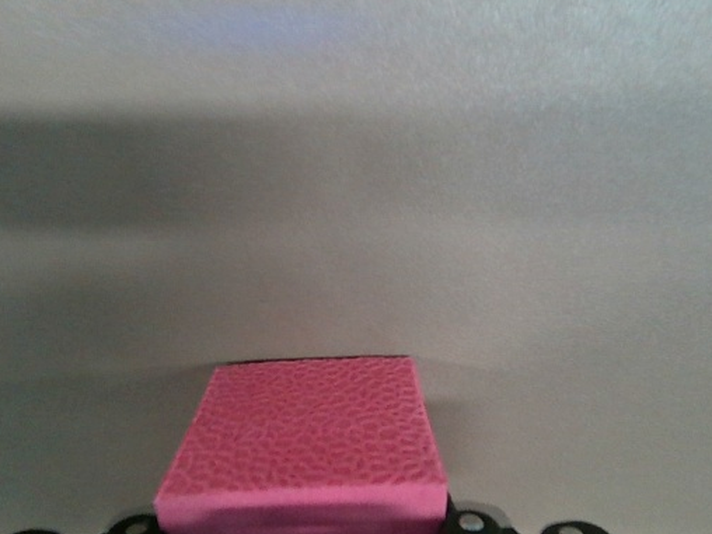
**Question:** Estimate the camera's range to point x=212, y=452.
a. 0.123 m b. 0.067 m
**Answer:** a

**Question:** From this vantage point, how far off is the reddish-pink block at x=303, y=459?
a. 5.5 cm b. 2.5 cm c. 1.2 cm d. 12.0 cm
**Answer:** d

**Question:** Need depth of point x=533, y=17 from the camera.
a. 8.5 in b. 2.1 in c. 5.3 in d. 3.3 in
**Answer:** c

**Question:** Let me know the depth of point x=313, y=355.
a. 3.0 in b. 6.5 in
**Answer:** b

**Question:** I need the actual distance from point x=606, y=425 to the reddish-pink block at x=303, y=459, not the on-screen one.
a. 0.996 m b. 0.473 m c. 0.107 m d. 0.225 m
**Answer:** c

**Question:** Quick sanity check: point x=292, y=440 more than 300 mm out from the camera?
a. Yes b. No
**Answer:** b

